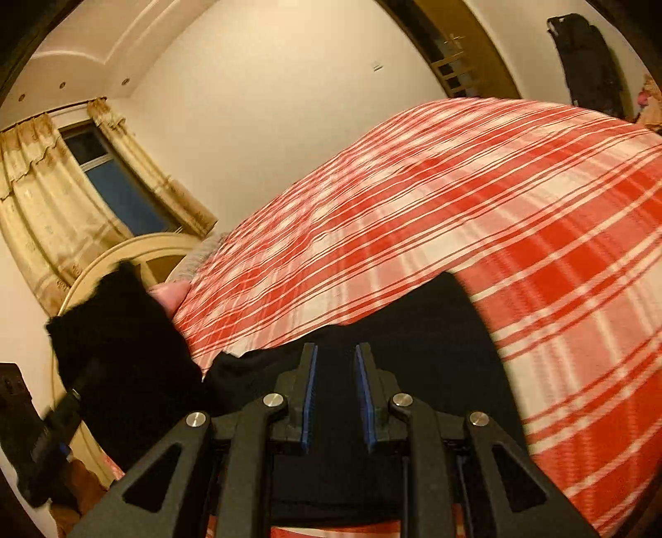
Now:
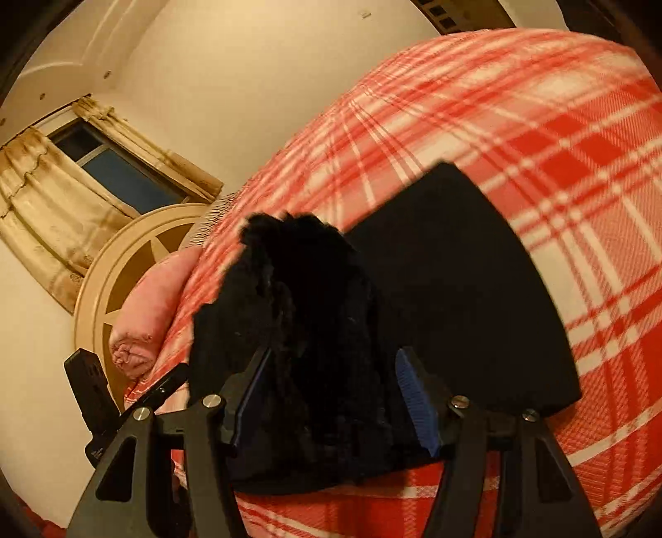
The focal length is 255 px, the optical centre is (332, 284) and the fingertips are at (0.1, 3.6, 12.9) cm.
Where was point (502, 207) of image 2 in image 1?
[490, 320]
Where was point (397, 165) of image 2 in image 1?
[402, 252]
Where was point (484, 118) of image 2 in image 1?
[485, 217]
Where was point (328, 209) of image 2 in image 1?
[332, 285]
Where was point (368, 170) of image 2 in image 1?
[373, 251]
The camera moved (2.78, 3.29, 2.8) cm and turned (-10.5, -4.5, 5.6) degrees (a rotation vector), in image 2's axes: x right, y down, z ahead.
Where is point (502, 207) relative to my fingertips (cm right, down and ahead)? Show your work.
In image 1: (490, 320)
Lens distortion: too large to triangulate
Depth ≈ 13.2 cm
Right of the camera ≈ 10.9 cm
Down from the camera ≈ -4.9 cm
From the fingertips = (right, down, depth) - fingertips = (10.9, -4.9, 13.2) - (0.1, 3.6, 12.9) = (10.8, -8.5, 0.3) cm
Would closing now pinch that exact spot? no
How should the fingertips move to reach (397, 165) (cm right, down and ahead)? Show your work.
In image 1: (402, 252)
Lens distortion: too large to triangulate
Depth ≈ 25.2 cm
Right of the camera ≈ 7.1 cm
Down from the camera ≈ -13.1 cm
From the fingertips = (right, down, depth) - fingertips = (7.1, -13.1, 25.2) - (0.1, 3.6, 12.9) = (7.0, -16.7, 12.3) cm
Would closing now pinch that exact spot? no
